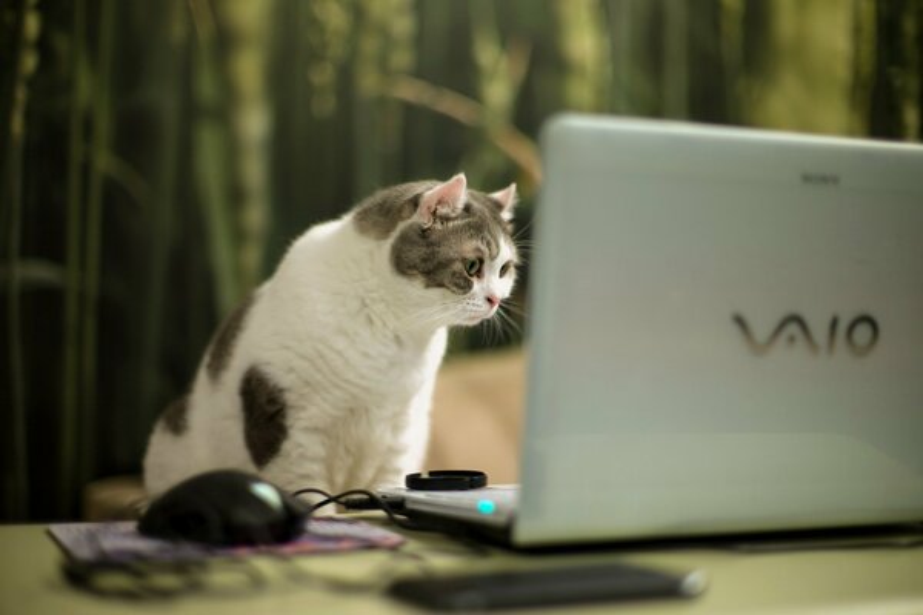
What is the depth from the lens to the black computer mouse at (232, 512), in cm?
86.9
